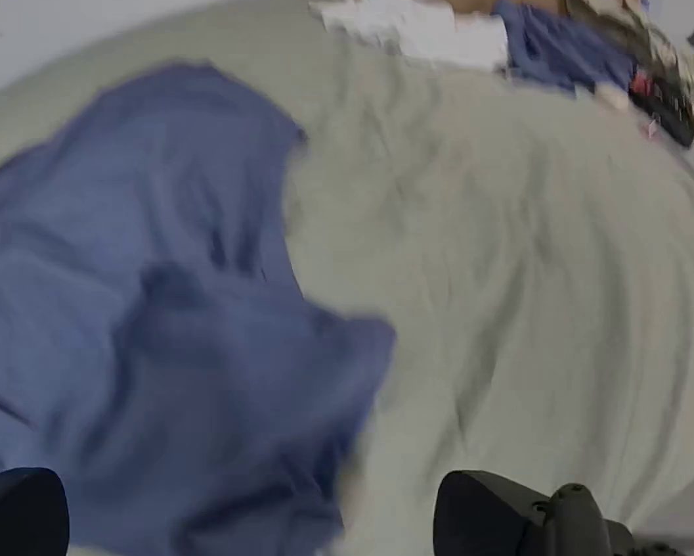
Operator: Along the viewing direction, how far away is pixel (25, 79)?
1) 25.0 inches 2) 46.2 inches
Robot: 1
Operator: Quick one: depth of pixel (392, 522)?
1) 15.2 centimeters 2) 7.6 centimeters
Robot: 1
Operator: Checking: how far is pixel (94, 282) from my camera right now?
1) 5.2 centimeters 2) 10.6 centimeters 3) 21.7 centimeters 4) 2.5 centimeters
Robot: 3
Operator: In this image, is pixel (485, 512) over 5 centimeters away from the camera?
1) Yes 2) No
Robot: 1
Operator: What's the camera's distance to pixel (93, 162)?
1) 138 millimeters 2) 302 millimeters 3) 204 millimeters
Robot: 2
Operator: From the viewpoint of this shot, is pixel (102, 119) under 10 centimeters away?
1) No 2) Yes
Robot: 1
